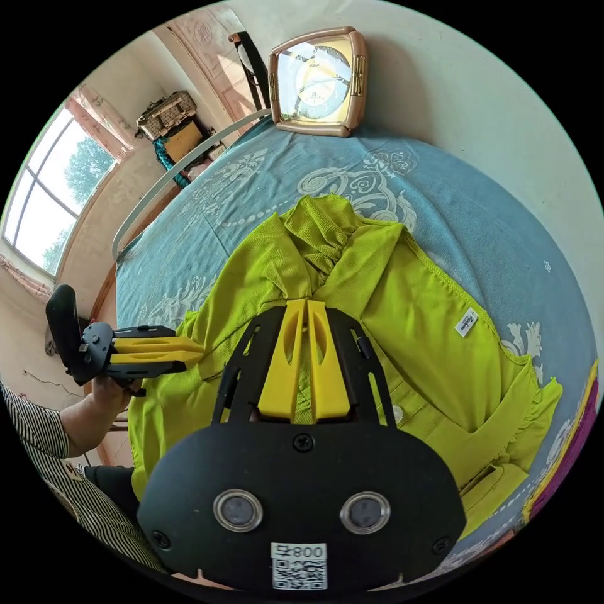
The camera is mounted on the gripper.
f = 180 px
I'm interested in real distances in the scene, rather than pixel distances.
Q1. Length of the straight line joining the spot at (x=322, y=169) and the spot at (x=445, y=202)? Reply in plain English.
A1. The Euclidean distance from the spot at (x=322, y=169) to the spot at (x=445, y=202) measures 11.6 inches.

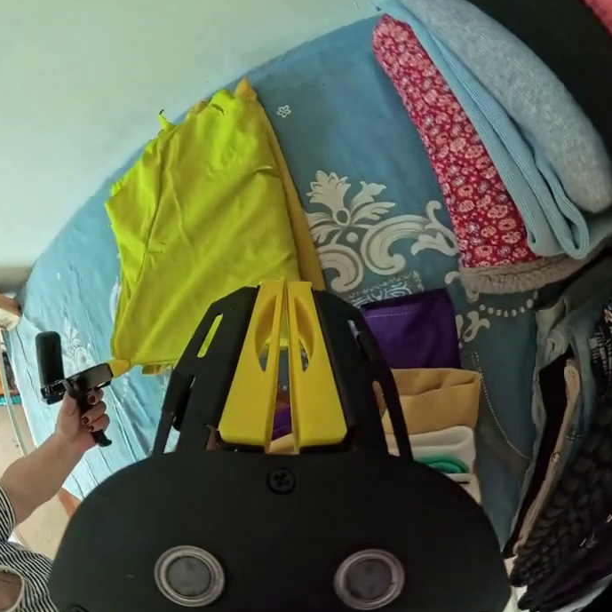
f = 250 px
Q2. Length of the straight line joining the spot at (x=79, y=433) and the spot at (x=61, y=296)? Reply in plain English.
A2. The Euclidean distance from the spot at (x=79, y=433) to the spot at (x=61, y=296) measures 18.7 inches.

